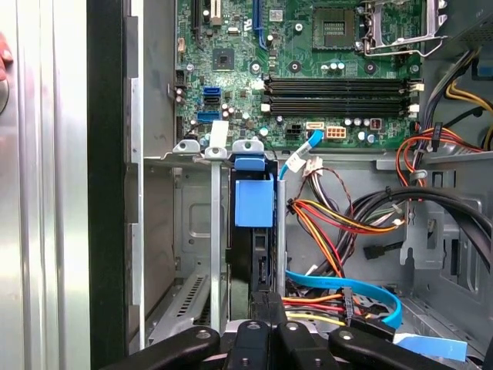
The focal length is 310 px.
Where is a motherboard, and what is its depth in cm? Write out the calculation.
Pixel: (280, 68)
Opposite edges: (176, 74), (420, 74)
Apparent span = 420 − 176 = 244 px
True span ≈ 24.7 cm
Distance = focal length × true span / apparent span = 310 × 24.7 / 244 = 31.4 cm
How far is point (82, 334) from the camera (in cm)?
34.4
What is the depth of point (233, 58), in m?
0.309
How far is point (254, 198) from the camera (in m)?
0.172
